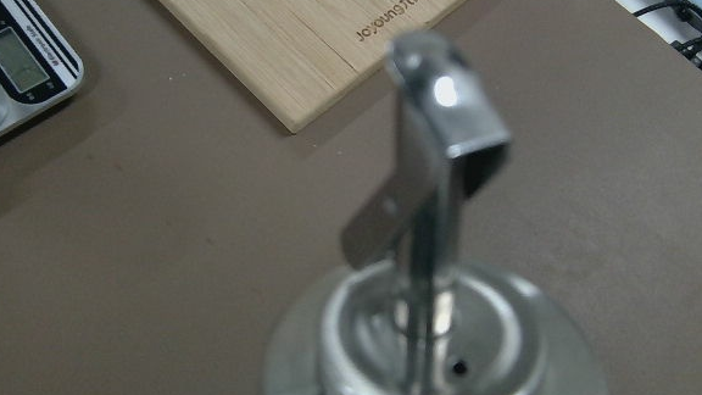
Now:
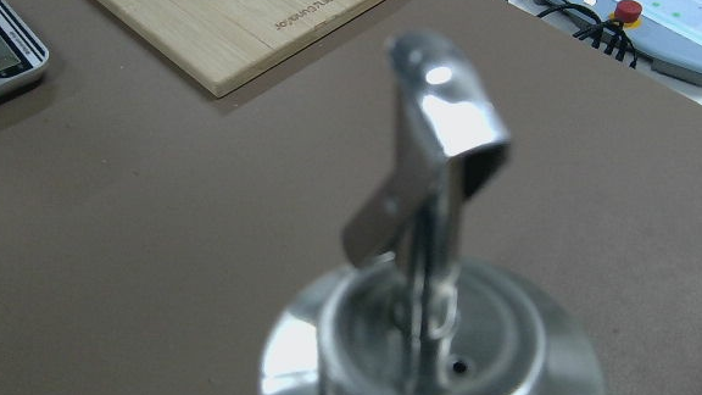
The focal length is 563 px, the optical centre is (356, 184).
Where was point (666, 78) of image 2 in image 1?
out of view
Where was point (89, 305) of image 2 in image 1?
out of view
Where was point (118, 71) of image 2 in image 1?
[168, 84]
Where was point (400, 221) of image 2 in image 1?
on the gripper
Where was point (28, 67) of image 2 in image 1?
[61, 87]
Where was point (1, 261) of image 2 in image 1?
[72, 360]
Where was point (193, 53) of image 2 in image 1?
[261, 71]
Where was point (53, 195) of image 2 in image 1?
[116, 269]
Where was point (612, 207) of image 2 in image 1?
out of view
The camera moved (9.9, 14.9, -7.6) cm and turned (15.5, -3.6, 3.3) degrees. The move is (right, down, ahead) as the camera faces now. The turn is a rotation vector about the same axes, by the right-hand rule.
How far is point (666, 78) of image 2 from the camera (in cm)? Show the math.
Match in image 1: out of view, so can't triangulate
Estimated depth ~ 64.4 cm
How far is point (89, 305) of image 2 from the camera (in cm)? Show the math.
Match in image 1: out of view, so can't triangulate
Estimated depth ~ 35.9 cm
